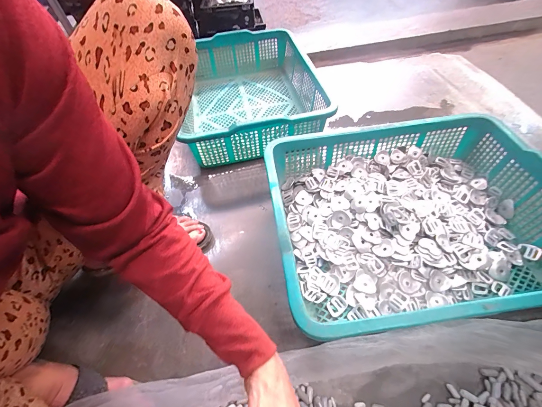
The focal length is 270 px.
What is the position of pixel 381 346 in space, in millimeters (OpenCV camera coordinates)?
(141, 182, 343)

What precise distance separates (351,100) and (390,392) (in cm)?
108.4

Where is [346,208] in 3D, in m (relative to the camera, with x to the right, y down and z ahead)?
(0.145, 0.009, 0.518)

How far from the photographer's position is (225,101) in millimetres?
843

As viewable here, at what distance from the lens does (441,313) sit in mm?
326

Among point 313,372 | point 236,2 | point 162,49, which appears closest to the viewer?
point 162,49

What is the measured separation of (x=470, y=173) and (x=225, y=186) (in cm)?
55.0

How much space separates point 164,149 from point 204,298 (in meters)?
0.20

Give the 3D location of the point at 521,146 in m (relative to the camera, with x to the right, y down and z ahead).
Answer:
(0.467, -0.105, 0.501)

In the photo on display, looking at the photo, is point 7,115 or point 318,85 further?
point 318,85

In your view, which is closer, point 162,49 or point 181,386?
point 162,49

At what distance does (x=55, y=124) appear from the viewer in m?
0.17

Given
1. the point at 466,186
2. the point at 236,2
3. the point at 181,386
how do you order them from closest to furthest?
the point at 181,386
the point at 466,186
the point at 236,2

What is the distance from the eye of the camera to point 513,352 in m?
0.33

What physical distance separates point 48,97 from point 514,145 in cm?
69.3

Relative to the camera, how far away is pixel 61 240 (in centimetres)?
34.7

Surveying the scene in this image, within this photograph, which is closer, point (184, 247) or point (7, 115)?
point (7, 115)

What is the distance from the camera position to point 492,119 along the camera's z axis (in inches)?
21.41

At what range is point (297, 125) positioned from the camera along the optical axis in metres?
0.61

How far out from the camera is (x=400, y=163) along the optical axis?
57.1cm

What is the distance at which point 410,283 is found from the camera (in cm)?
44.6

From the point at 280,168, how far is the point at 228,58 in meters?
0.56

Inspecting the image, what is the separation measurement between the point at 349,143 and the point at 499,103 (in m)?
0.57
